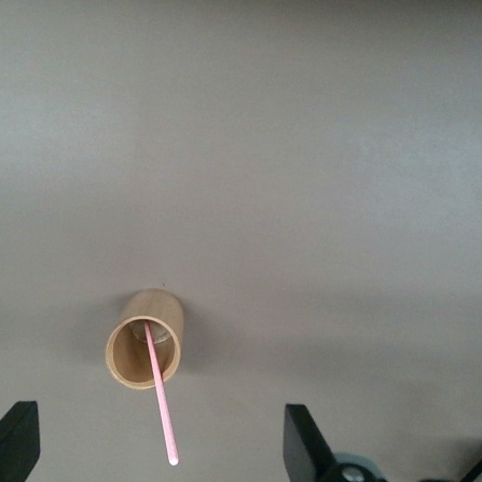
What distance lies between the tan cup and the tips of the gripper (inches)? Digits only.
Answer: 12.9
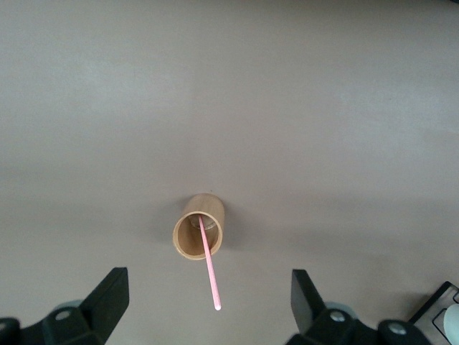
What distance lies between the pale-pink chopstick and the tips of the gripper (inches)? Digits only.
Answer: 8.7
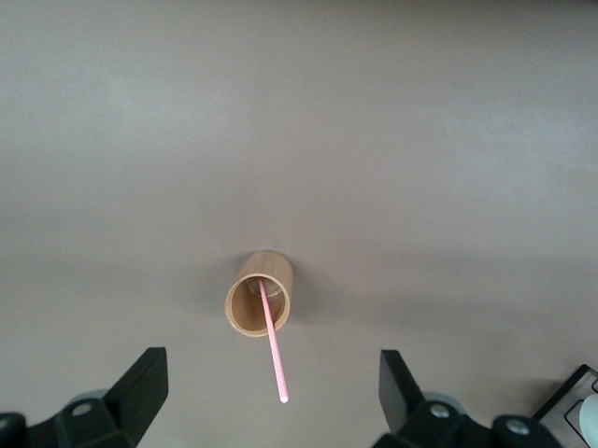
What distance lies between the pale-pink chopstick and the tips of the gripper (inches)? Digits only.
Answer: 11.3
